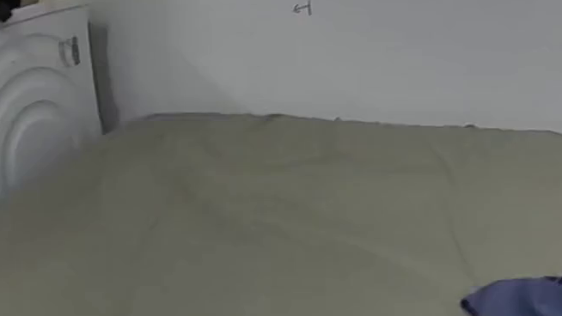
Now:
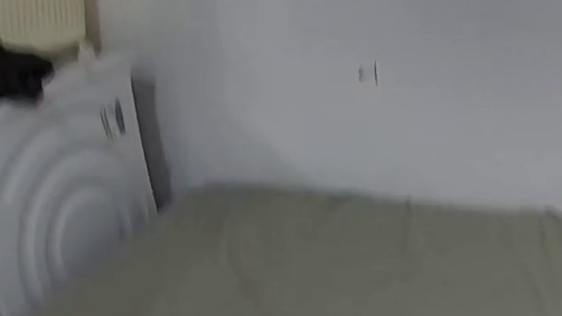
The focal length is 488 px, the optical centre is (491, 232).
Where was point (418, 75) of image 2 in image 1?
[347, 7]
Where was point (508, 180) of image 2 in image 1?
[429, 102]
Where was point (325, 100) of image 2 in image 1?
[263, 32]
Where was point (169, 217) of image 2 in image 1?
[114, 137]
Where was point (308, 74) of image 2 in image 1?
[249, 9]
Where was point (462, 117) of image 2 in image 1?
[387, 43]
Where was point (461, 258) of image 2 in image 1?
[380, 152]
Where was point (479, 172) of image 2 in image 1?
[402, 94]
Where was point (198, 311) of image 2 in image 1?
[138, 190]
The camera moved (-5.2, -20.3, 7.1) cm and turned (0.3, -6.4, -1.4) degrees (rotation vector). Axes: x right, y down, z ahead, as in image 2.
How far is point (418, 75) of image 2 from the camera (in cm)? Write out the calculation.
Same point in image 1: (347, 7)
Lens distortion: too large to triangulate
Estimated depth ≈ 104.0 cm
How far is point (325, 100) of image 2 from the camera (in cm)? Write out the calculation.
Same point in image 1: (263, 32)
Lens distortion: too large to triangulate
Estimated depth ≈ 107.5 cm
